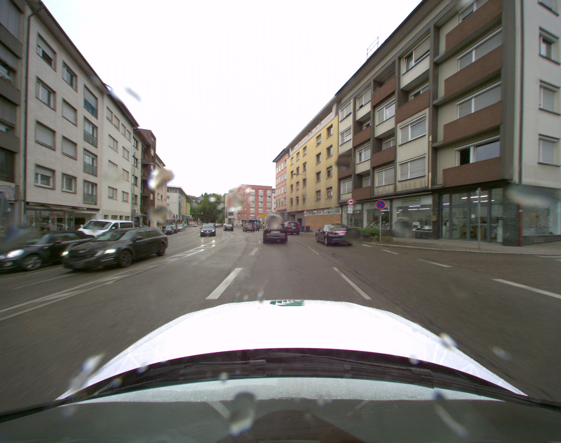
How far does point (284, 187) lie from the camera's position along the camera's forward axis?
48685 millimetres

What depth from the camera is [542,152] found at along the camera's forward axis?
39.2 feet

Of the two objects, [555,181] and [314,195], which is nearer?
[555,181]

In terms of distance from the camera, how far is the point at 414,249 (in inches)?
436

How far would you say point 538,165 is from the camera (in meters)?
11.5

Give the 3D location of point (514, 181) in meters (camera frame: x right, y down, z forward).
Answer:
(11.93, -1.97, 10.90)

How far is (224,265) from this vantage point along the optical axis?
7.58m

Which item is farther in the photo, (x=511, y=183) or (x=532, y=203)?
(x=532, y=203)

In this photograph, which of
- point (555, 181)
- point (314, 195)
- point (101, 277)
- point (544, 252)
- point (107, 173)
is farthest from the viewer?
point (314, 195)

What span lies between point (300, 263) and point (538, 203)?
18.2 meters

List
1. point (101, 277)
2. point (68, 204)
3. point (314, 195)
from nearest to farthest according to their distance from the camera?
point (101, 277)
point (68, 204)
point (314, 195)

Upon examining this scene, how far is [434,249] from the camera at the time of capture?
10.5 meters

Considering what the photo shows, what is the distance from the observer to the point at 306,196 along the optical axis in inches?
1397

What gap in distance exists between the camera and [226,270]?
22.3 feet

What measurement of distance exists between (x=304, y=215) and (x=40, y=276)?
1085 inches

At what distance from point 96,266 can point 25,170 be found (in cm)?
1239

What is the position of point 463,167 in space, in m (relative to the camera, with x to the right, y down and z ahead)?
(10.80, -3.12, 12.68)

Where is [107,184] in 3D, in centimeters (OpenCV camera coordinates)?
(-2003, -397, 2373)

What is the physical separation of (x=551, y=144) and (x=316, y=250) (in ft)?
49.5

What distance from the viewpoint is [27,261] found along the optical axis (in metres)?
7.63

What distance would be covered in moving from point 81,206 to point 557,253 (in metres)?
31.4

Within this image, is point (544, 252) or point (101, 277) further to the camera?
point (544, 252)

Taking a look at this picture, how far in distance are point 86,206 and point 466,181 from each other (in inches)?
1199
